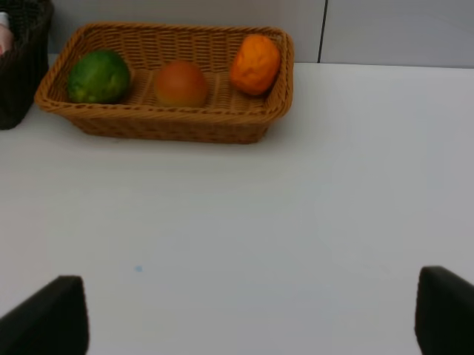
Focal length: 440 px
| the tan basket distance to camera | 52.5cm. |
